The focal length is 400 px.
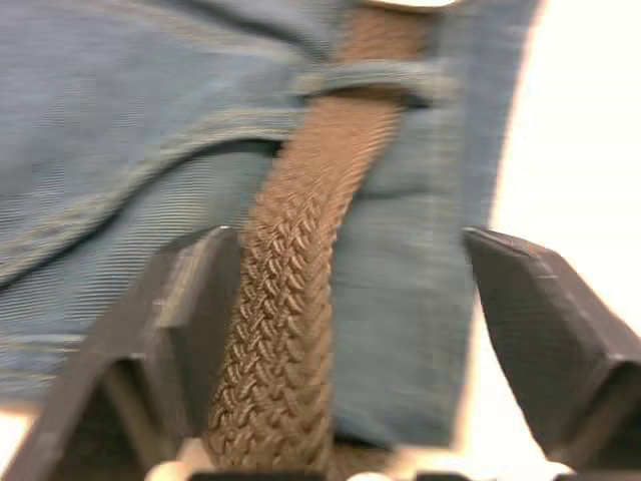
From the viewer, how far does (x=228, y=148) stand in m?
0.122

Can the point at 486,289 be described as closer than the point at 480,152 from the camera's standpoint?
Yes

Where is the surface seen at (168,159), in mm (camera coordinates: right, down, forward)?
(-44, -23, 114)

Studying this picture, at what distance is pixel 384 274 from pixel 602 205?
97 millimetres

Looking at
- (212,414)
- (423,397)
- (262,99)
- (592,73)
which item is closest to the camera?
(212,414)

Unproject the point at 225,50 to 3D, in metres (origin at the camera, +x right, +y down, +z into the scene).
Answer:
(-0.034, -0.069, 0.144)

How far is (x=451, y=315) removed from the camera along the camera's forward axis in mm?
113

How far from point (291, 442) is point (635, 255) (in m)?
0.139

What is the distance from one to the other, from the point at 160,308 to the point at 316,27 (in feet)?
0.443

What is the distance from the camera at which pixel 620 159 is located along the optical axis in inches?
6.21

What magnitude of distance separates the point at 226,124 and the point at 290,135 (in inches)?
0.81

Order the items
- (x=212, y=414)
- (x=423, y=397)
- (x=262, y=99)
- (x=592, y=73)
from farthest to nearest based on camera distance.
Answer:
(x=592, y=73) > (x=262, y=99) > (x=423, y=397) > (x=212, y=414)

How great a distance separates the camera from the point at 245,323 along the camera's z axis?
0.091 metres

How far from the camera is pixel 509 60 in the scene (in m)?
0.161

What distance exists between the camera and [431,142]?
0.442ft

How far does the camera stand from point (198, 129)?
0.399 feet

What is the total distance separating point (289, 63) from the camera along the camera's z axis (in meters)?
0.145

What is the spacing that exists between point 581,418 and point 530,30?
16.6 centimetres

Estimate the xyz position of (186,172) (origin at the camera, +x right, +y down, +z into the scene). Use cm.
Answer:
(-3.8, -1.9, 11.4)

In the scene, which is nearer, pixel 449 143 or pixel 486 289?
pixel 486 289

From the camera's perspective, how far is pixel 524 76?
16.6 centimetres

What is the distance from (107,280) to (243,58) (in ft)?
0.291

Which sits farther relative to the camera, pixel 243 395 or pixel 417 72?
pixel 417 72
